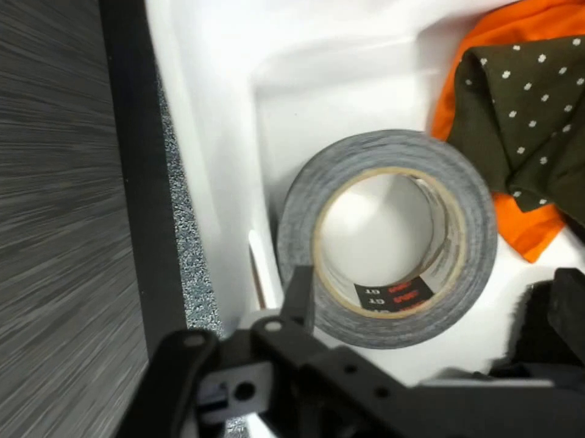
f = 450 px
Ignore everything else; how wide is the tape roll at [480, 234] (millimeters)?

115 mm

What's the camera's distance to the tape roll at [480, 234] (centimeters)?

23.7 cm

